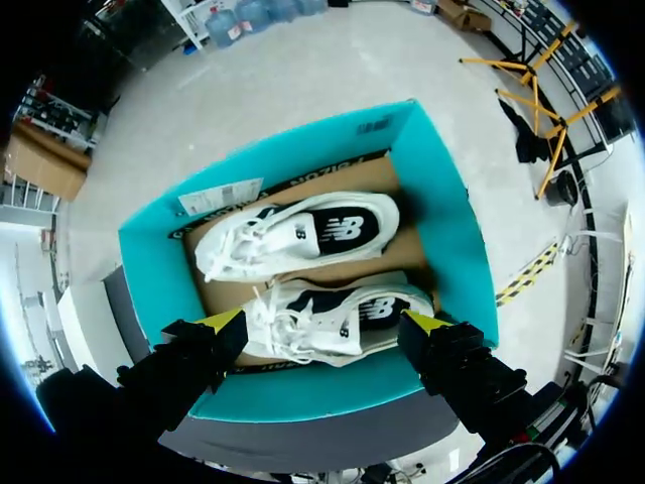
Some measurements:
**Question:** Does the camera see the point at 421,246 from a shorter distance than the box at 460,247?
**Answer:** no

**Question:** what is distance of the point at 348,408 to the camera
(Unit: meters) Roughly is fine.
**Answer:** ~0.16 meters

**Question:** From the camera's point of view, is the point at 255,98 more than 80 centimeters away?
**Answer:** no

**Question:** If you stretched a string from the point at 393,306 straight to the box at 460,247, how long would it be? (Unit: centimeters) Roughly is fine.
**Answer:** ~12 centimeters

